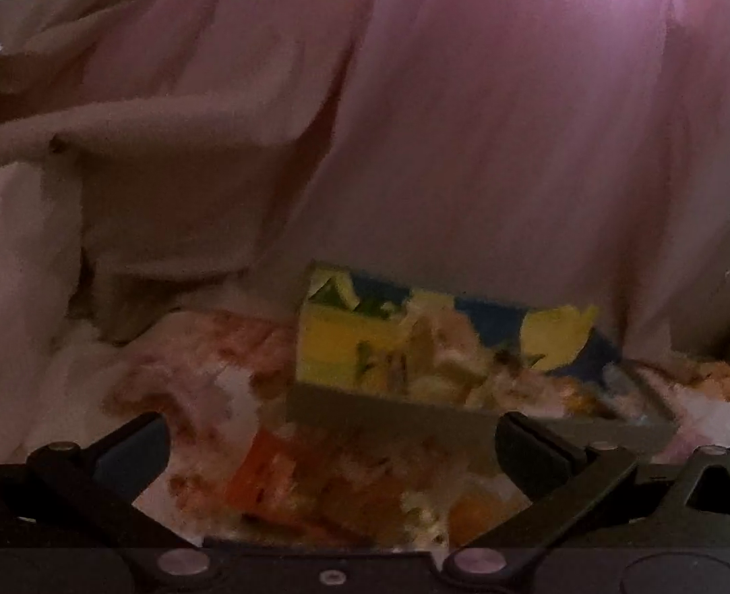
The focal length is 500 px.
Distance of the surface at (487, 21) from the lens? I need it in inches.
22.3
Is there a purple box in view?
No
Estimate how far from the lens the surface at (297, 150) is. I need it in inches.
19.3
depth of the orange snack packet
I need it in inches. Write "can't see it" for anything that's not in the picture.
12.5
